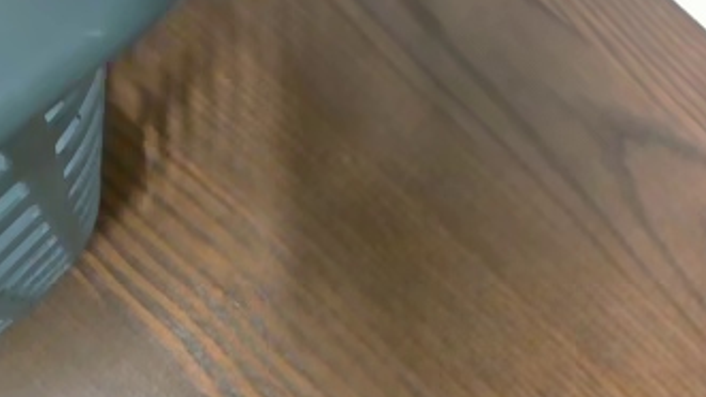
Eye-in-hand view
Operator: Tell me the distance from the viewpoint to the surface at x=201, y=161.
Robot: 344 millimetres
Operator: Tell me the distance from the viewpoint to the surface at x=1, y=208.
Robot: 144 millimetres
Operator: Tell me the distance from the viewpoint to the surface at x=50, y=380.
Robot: 301 millimetres
